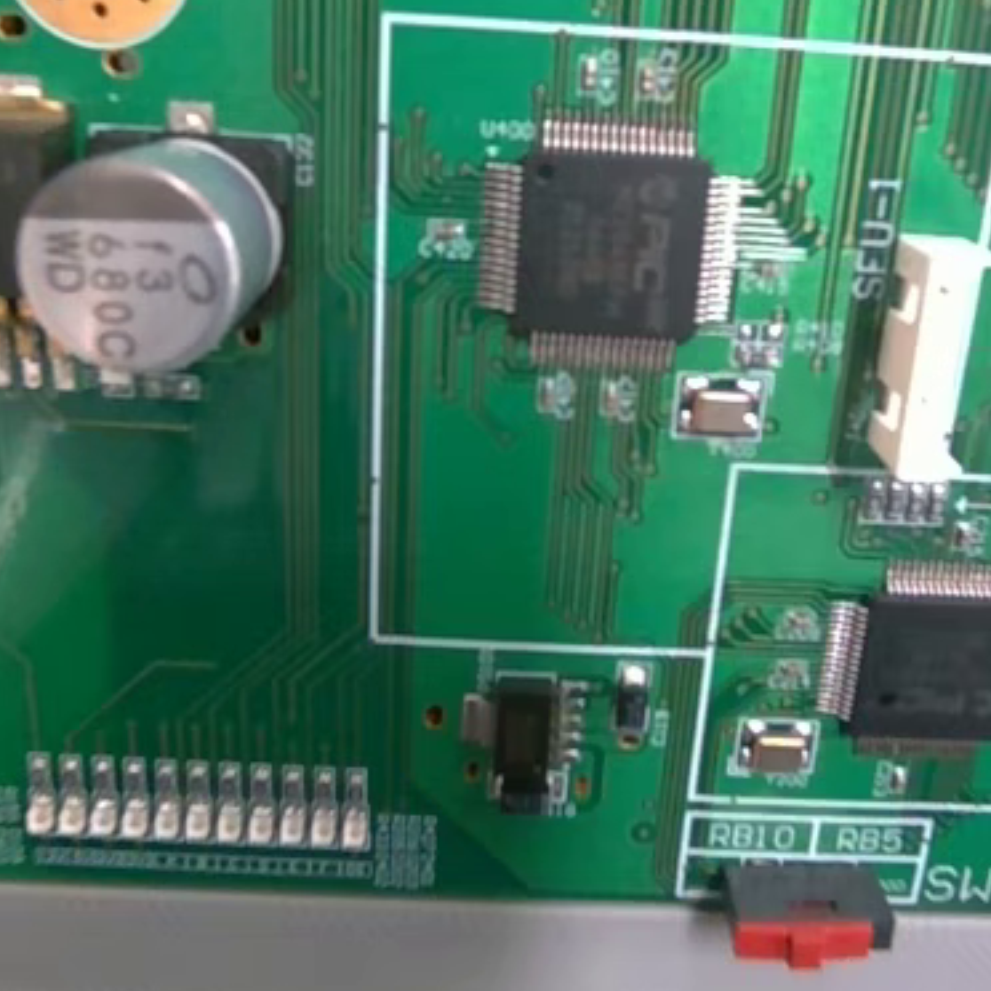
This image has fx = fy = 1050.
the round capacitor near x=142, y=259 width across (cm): 1.2
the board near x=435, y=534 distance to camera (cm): 6.1
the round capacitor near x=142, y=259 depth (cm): 4.6
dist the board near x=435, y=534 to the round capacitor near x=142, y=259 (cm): 2.4
